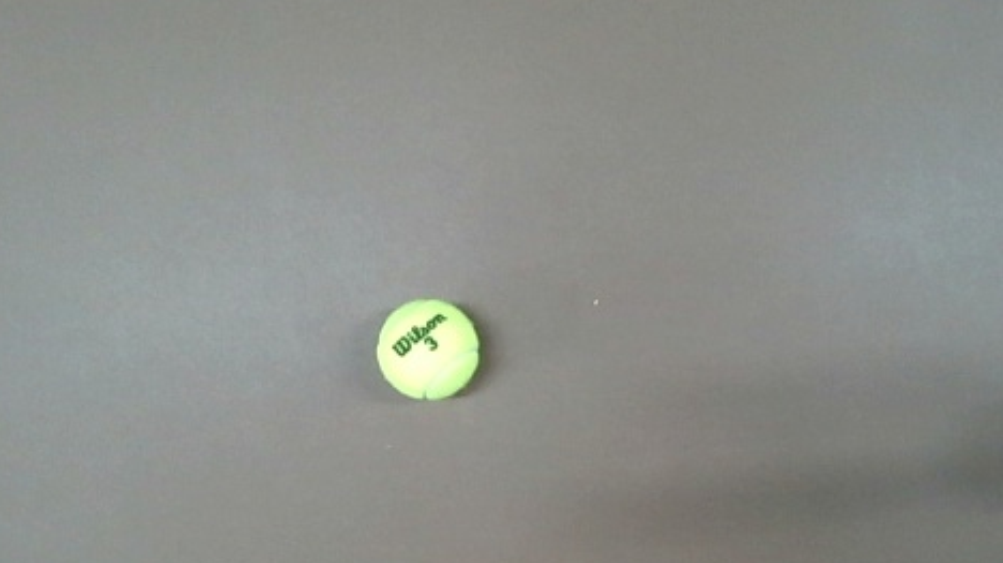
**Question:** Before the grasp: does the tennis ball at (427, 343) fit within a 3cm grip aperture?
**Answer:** nope

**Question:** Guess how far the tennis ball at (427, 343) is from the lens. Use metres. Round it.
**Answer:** about 0.55m

